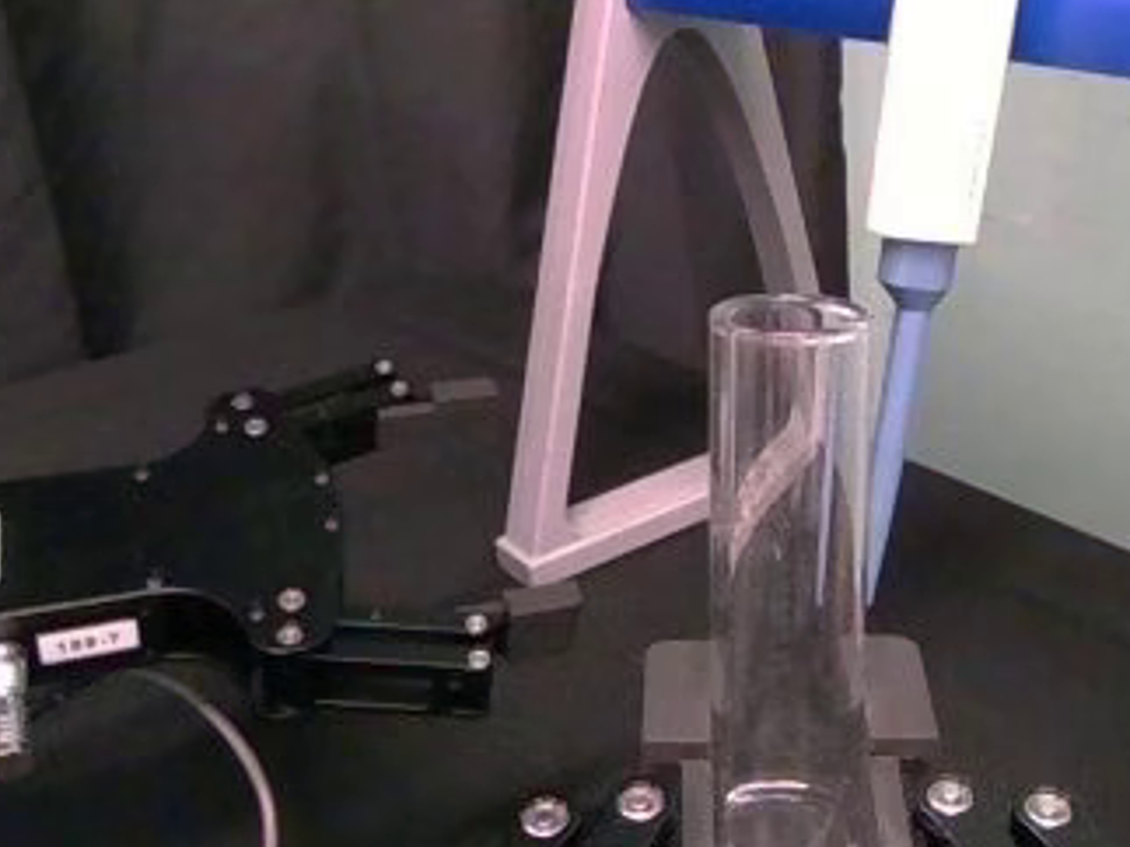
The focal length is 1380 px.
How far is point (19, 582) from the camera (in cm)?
30.5
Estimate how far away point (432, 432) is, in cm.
63.7
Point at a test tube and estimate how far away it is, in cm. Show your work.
Location: (792, 750)
Opposite edges: (712, 630), (862, 627)
Span in pixels = √((862 - 712)² + (630 - 627)²) = 150 px
Real span ≈ 1.6 cm
Distance = focal length × real span / span in pixels = 1380 × 1.6 / 150 = 14.7 cm
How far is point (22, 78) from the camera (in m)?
0.696
